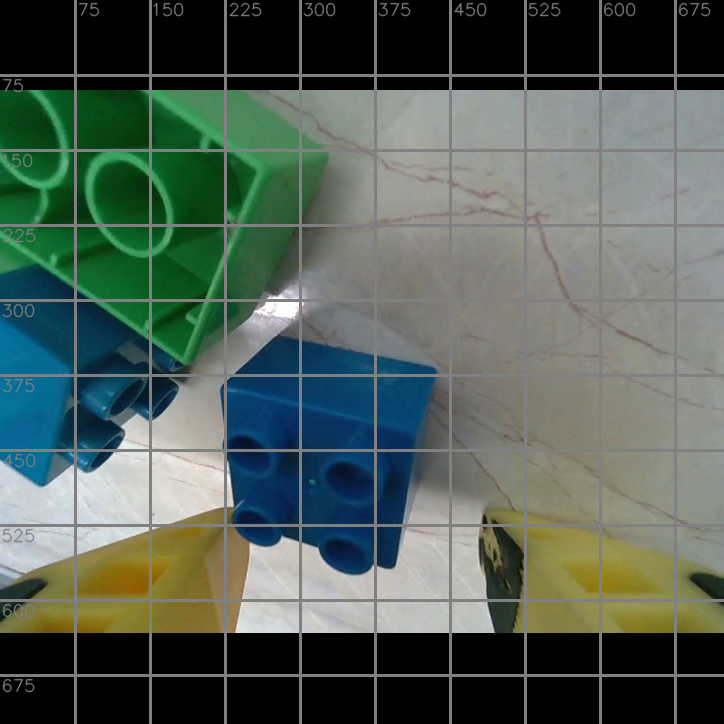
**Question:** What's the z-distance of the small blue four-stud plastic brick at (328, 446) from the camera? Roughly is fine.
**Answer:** 3 in

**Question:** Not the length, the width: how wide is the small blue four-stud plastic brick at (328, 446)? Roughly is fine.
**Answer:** 1 in

